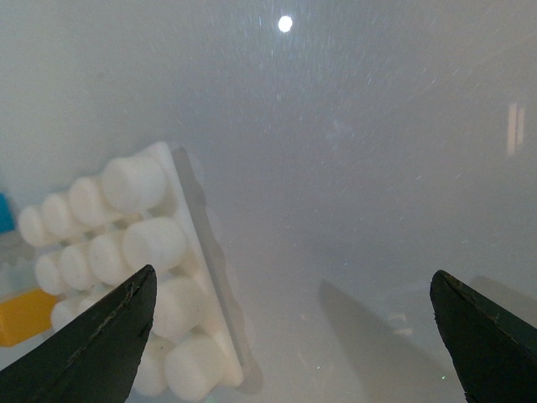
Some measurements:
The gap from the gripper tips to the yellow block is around 0.216 m.
